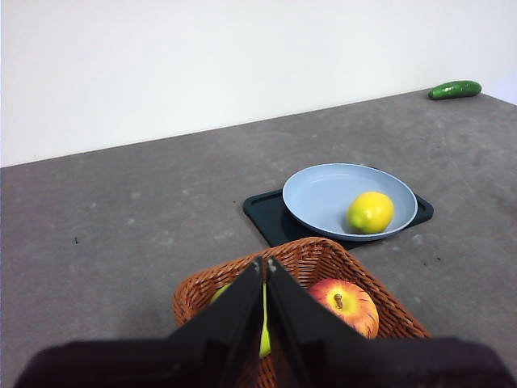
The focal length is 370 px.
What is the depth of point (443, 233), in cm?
54.2
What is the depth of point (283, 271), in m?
0.118
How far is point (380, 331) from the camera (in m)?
0.360
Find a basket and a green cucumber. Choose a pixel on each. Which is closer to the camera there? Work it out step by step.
Basket: at (314, 257), depth ≈ 43.3 cm
Green cucumber: at (454, 90), depth ≈ 99.2 cm
Compare the depths: 43.3 < 99.2
Answer: basket
